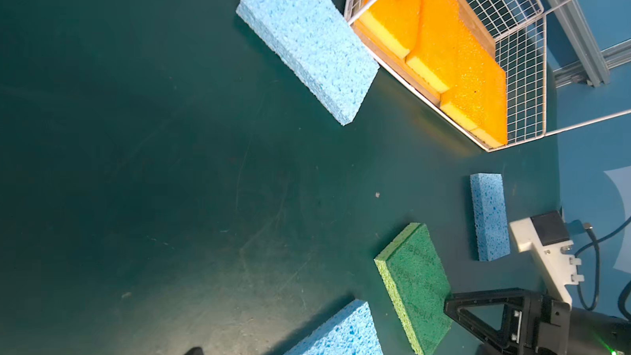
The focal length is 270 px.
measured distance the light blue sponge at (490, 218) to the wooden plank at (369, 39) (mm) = 285
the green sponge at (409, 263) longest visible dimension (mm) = 117
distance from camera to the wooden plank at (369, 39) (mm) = 266
